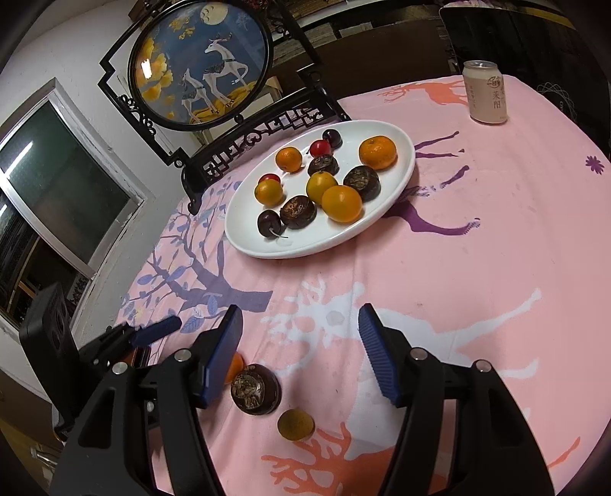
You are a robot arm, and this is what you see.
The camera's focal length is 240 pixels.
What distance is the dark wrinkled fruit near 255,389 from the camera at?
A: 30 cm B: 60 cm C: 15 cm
C
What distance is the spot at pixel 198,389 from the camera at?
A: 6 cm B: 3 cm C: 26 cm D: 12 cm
A
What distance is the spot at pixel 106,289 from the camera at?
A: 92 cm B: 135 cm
A
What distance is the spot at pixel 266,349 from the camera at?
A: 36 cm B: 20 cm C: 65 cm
B
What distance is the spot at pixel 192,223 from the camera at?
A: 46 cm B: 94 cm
A
